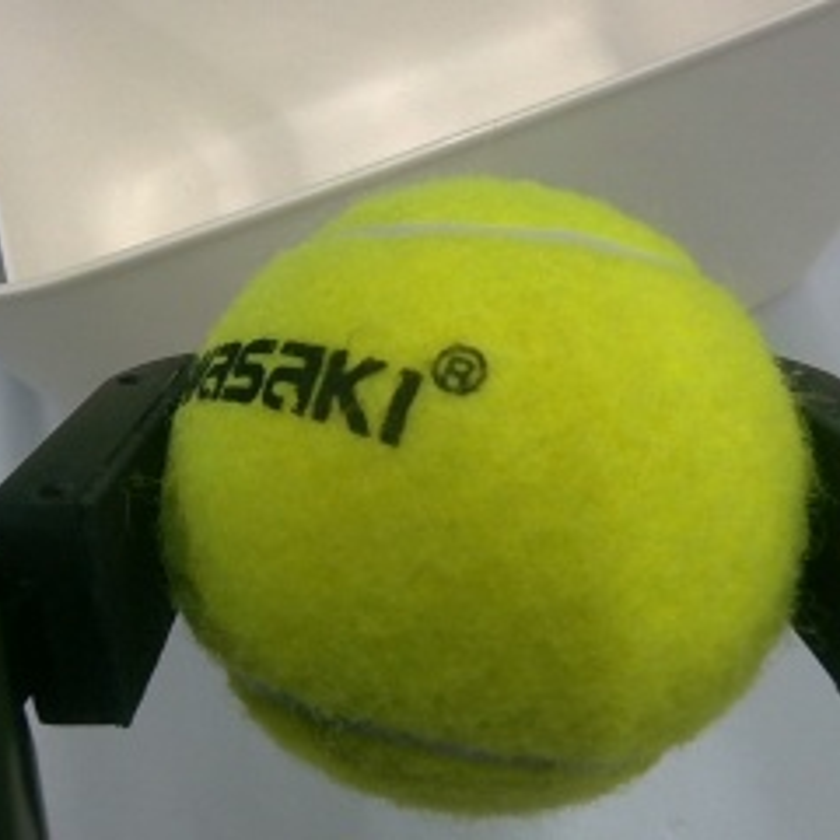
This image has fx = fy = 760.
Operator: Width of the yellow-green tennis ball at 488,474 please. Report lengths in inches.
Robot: Around 2.6 inches.
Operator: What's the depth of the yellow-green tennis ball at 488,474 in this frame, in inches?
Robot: Around 2.6 inches.
